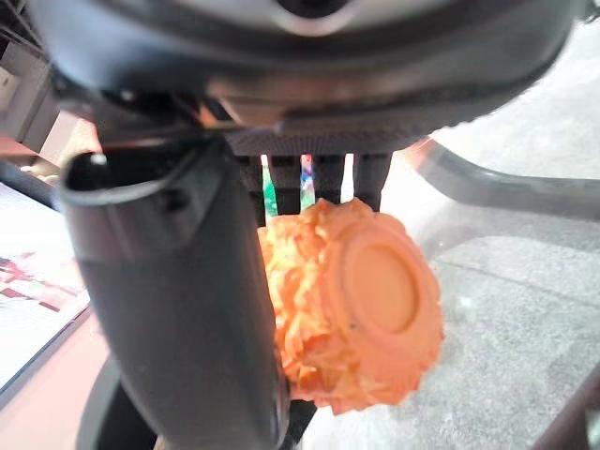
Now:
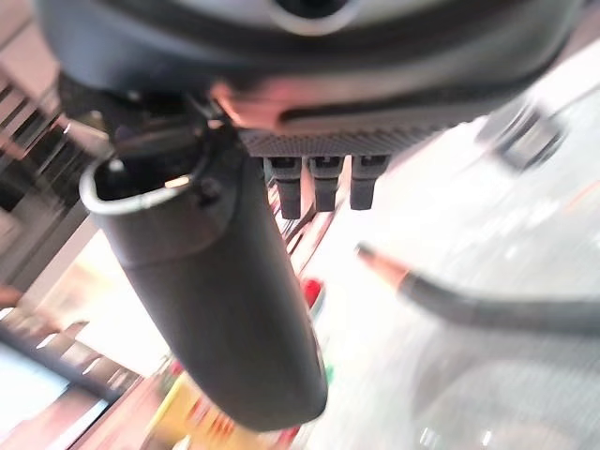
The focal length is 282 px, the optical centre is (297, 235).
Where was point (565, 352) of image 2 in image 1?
[568, 228]
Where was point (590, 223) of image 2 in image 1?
out of view
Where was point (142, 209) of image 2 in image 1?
moved
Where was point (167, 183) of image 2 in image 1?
moved
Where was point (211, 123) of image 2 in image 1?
moved
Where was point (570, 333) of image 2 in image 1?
[579, 212]
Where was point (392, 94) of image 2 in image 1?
on the gripper
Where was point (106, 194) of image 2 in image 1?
on the gripper
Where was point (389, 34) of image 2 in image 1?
on the gripper
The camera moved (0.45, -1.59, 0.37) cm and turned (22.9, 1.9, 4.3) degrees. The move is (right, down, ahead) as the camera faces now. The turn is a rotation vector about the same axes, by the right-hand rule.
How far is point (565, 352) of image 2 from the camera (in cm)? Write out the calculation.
Match in image 1: (568, 228)
Lens distortion: small
Corrected for the turn = (568, 228) rotated by (-22.9, -1.9, -4.3) degrees = (568, 323)
Disparity in y = 323 - 352 = -29 px
Pixels from centre = 323 - 235 = 88 px
Depth = (focal length × move down - pixels from centre × move ahead) / disparity = (282 × (-1.59) - 88 × 0.37) / (-29) = (-448.38 - 32.56) / (-29) = -480.94 / (-29) = 16.6 cm
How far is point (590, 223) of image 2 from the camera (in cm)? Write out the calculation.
Match in image 1: out of view, so can't triangulate
Estimated depth ≈ 19.0 cm
